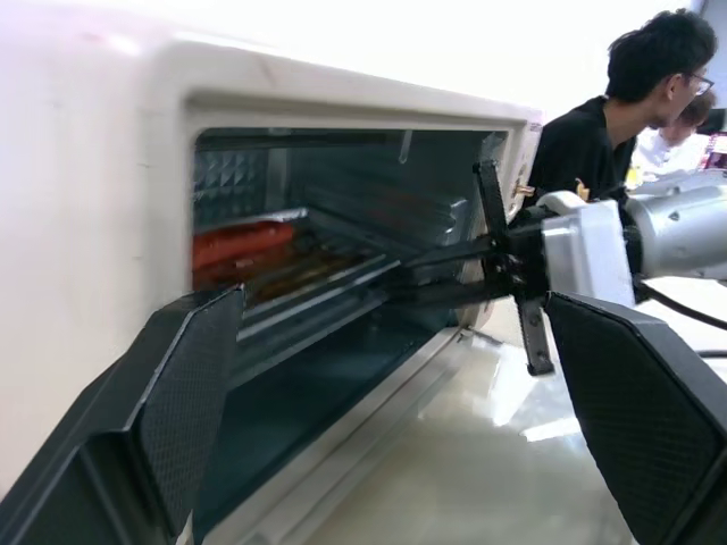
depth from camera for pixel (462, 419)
291 mm
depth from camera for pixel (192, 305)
84 mm
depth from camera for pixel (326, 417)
262 mm
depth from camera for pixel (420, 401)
295 mm
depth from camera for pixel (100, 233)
101 mm
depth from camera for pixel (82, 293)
107 mm
